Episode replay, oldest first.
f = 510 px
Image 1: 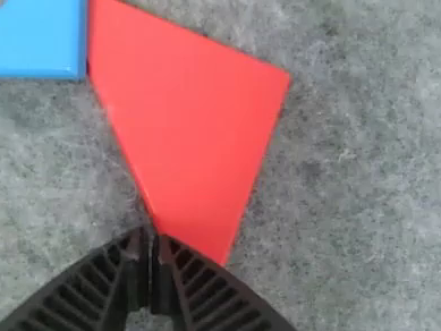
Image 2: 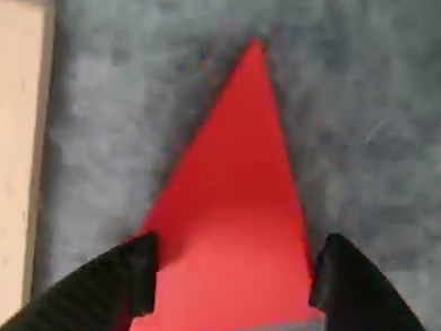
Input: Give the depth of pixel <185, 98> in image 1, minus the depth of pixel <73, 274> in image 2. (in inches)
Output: 0.9
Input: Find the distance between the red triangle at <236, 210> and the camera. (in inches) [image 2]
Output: 4.4
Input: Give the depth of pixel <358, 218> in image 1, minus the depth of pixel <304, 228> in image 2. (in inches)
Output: 1.2
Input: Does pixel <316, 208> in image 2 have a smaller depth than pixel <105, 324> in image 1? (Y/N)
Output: N
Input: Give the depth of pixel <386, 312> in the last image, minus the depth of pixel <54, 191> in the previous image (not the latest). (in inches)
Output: -1.1
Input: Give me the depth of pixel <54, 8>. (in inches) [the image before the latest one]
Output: 4.5
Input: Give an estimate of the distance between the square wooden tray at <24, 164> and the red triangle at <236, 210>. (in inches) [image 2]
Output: 1.8
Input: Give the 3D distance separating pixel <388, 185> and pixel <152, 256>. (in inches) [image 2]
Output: 2.1
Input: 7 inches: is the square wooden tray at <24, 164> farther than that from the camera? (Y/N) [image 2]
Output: N
